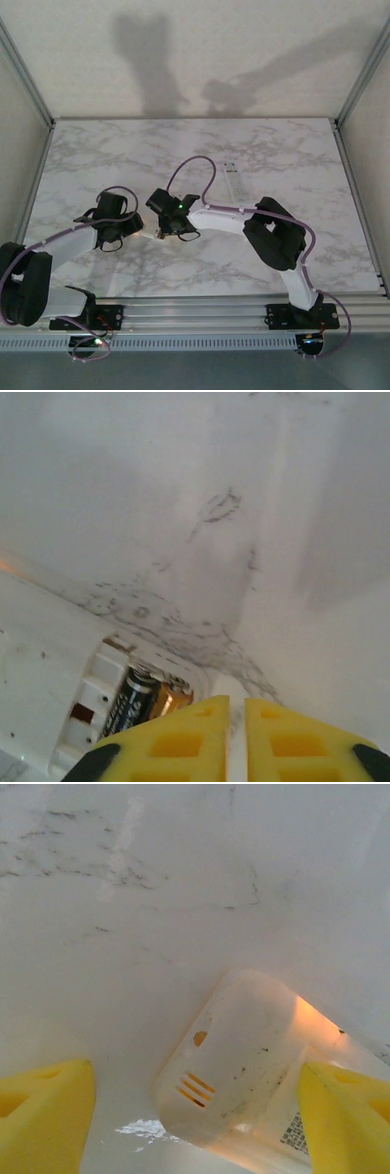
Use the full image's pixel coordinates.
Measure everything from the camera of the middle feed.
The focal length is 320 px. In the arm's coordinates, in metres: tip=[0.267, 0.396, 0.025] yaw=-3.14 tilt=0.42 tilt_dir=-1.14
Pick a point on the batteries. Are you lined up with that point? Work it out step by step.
Batteries: at (135, 705)
Where the gripper would land: (244, 696)
Offset right in the picture ≈ -0.032 m
Offset up in the picture ≈ 0.000 m
Picture right, in the arm's axes = (cos(yaw), sin(yaw)) = (cos(-3.14), sin(-3.14)) = (-1.000, -0.002)
Picture up, in the arm's axes = (-sin(yaw), cos(yaw)) = (0.002, -1.000)
Move = offset right · picture right + offset up · picture up = -0.032 · (-1.000, -0.002) + 0.000 · (0.002, -1.000) = (0.032, 0.000) m
Target = tip + move = (0.267, 0.396) + (0.032, 0.000) = (0.299, 0.396) m
Distance to move = √(0.032² + 0.000²) = 0.032 m
Lined up (within 0.02 m)? 0.032 ≥ 0.02, so no
